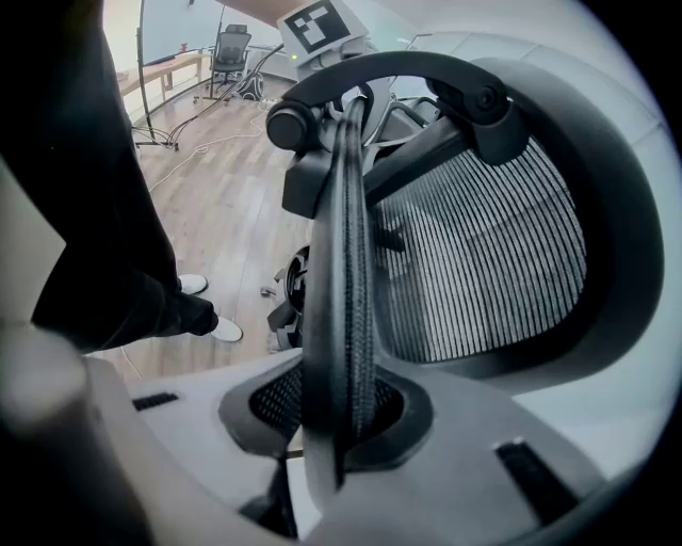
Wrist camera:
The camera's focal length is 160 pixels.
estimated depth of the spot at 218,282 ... 879mm
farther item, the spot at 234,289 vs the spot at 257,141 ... the spot at 257,141
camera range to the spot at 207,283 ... 836mm
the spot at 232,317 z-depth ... 856mm
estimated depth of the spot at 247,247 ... 1025mm
